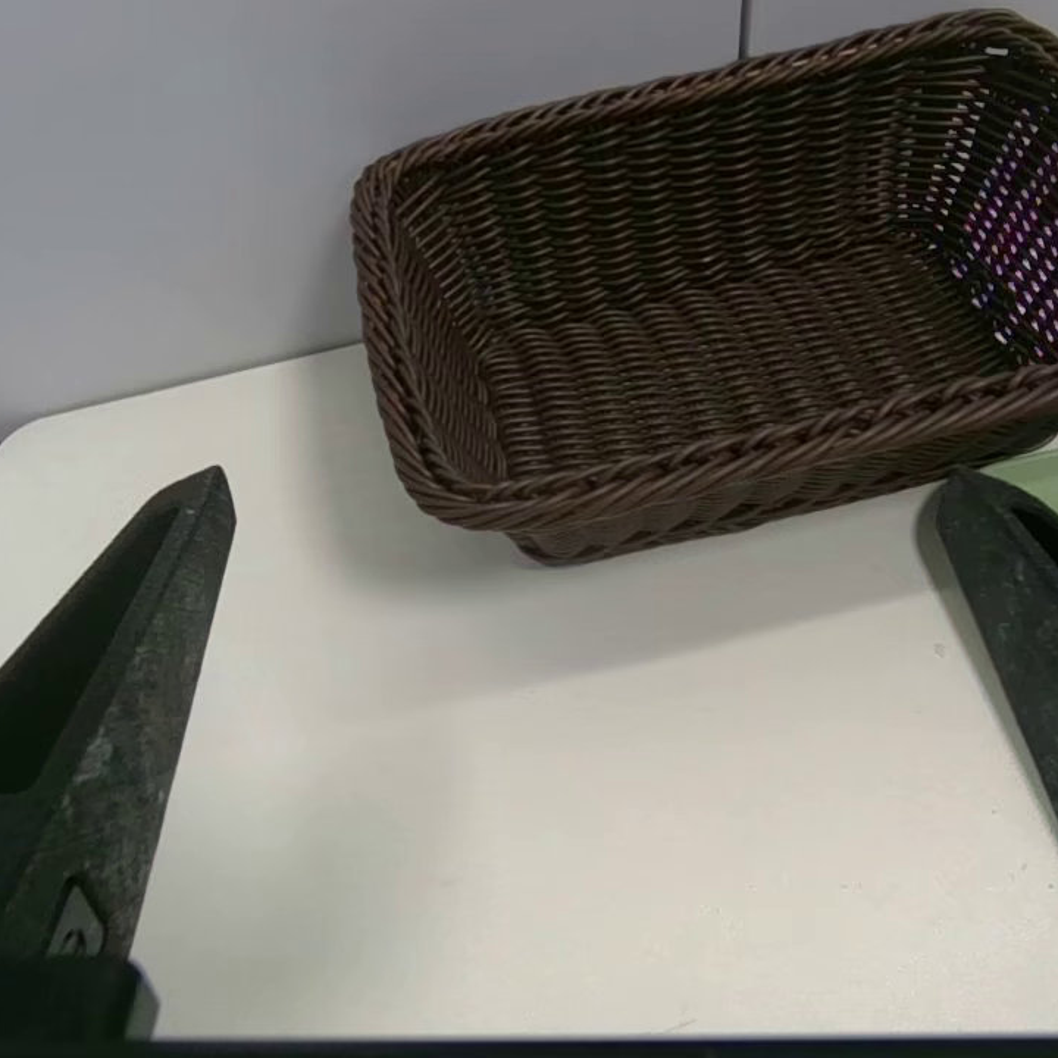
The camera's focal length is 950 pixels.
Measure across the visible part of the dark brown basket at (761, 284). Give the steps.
Physical span ≈ 19.2 cm
Edge pixels: (757, 58), (857, 498)
Span in the image = √((857 − 757)² + (498 − 58)²) = 451 px
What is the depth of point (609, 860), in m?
0.337
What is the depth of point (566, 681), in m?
0.376
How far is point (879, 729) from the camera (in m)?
0.347
